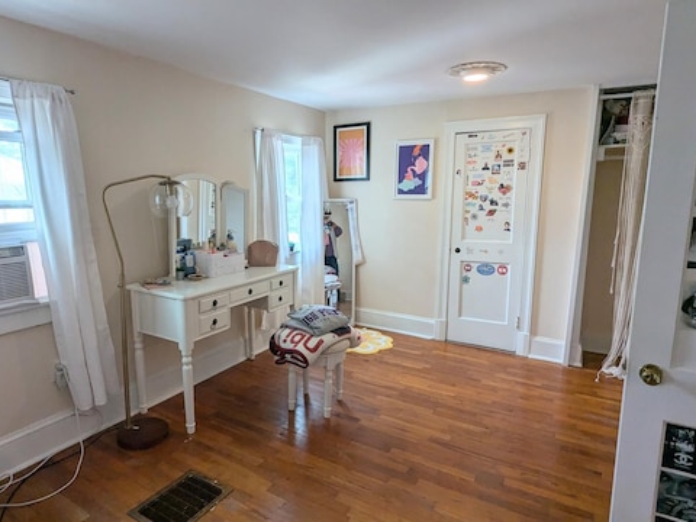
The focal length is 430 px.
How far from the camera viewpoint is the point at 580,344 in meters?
3.90

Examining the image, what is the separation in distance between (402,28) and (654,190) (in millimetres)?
1492

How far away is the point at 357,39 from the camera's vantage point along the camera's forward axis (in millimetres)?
2331

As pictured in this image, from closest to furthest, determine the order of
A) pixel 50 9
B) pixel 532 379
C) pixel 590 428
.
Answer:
1. pixel 50 9
2. pixel 590 428
3. pixel 532 379

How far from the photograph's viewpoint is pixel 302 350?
8.43 ft

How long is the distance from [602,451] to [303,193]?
2.99m

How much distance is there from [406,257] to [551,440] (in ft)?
7.09

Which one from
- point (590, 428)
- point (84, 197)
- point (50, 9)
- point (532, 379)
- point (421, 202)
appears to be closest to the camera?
point (50, 9)

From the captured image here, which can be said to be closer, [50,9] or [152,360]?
[50,9]

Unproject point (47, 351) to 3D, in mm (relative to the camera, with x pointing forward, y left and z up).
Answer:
(2200, 1613, -486)

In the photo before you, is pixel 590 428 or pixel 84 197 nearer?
pixel 84 197

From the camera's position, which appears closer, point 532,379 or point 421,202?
point 532,379

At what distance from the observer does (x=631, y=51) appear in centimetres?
265

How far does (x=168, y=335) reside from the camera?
249 centimetres

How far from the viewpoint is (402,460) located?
236 cm

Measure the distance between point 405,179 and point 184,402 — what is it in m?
2.83

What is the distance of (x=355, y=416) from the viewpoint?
2.80m

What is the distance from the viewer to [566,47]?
2537 mm

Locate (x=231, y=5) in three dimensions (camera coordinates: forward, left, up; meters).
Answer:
(1.86, 0.51, 1.12)

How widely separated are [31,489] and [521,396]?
300cm

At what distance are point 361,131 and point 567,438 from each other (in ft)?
10.3

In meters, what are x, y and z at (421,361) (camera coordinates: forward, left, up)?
(3.77, -0.61, -0.86)

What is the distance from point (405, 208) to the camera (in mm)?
4353
